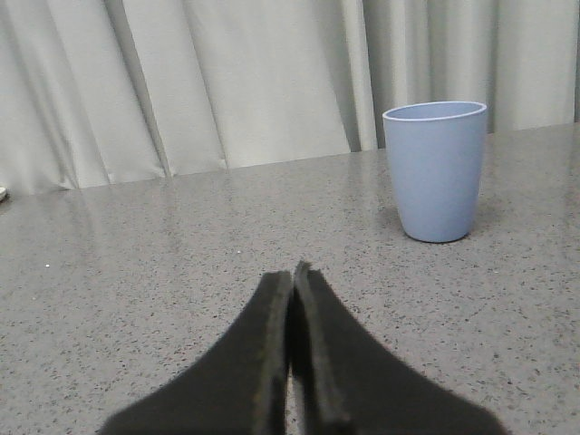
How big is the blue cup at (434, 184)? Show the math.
Actual size ≈ 12.1 cm
Edges: (434, 102), (434, 241)
Size in the image = 241 − 102 = 139 px
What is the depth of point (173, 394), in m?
0.064
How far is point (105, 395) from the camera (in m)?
0.245
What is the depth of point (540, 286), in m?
0.289
